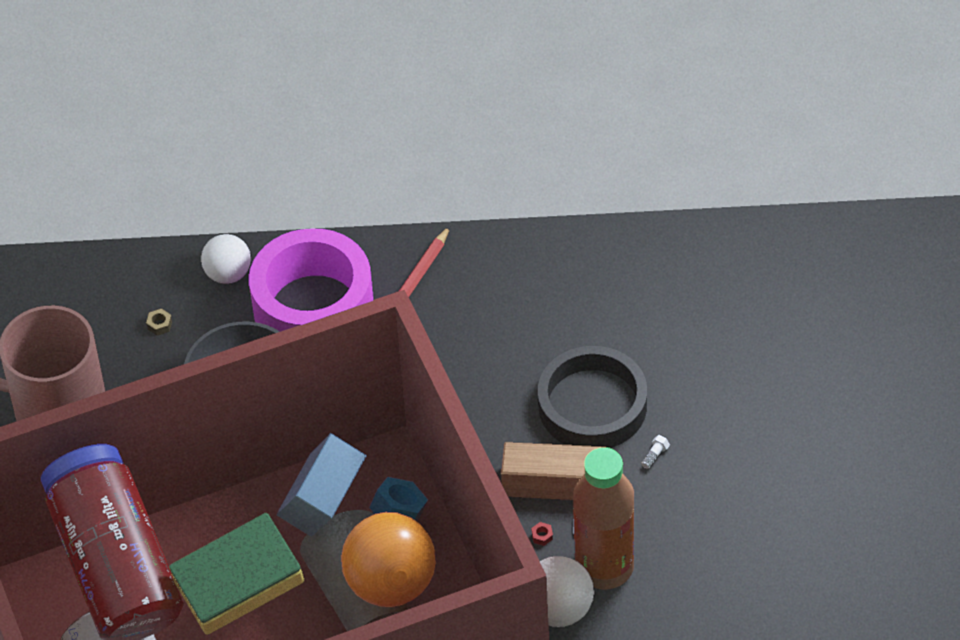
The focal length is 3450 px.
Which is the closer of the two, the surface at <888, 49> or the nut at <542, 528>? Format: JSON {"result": "nut at <542, 528>"}
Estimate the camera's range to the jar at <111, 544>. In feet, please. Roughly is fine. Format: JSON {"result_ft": 9}
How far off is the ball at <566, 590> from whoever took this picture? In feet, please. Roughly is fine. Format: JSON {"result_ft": 9}
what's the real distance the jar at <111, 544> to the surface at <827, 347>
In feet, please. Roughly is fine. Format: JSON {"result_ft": 2}
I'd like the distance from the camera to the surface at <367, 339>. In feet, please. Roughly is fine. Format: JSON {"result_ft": 9}
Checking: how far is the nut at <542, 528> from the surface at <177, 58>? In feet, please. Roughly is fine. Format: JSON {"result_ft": 5}
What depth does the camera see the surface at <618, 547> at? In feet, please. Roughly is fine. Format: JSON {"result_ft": 9}
